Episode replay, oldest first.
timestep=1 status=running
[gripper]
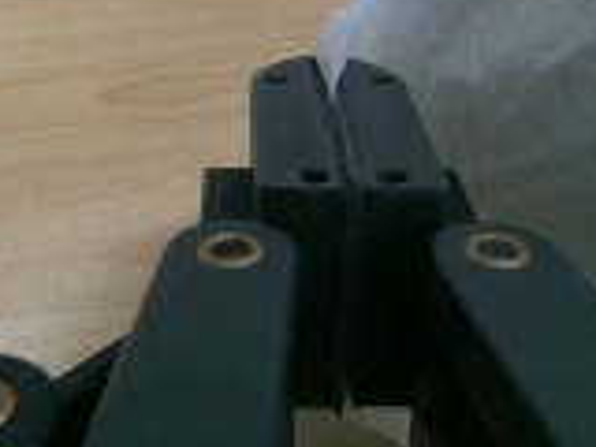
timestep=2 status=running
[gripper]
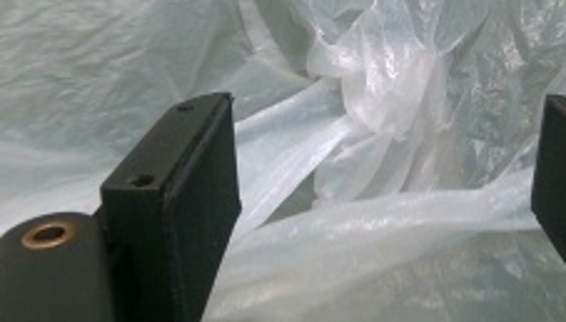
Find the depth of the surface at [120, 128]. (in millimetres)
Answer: 175 millimetres
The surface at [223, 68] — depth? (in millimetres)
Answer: 193 millimetres
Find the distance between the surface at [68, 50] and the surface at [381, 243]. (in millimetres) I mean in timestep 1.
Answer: 200 millimetres
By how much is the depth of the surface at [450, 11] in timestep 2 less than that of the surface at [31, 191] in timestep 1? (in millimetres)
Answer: 57 millimetres
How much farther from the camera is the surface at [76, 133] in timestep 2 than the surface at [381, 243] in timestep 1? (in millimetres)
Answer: 81 millimetres
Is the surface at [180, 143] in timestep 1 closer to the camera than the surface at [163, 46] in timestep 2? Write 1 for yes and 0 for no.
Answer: 0
